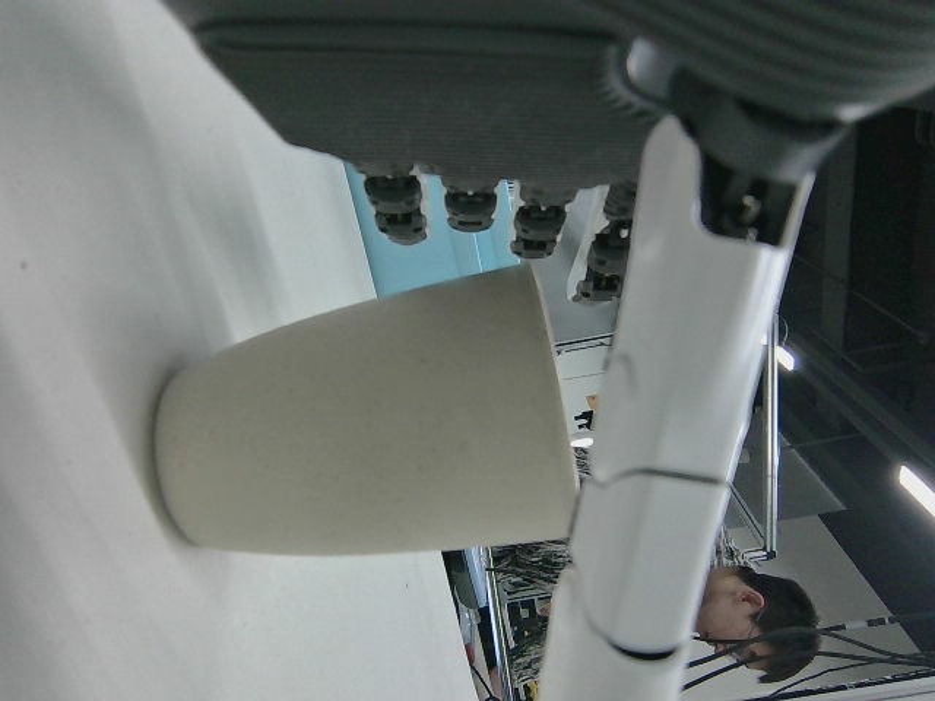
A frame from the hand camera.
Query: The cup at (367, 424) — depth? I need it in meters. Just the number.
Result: 0.159
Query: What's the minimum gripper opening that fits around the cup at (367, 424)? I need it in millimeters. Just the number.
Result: 64
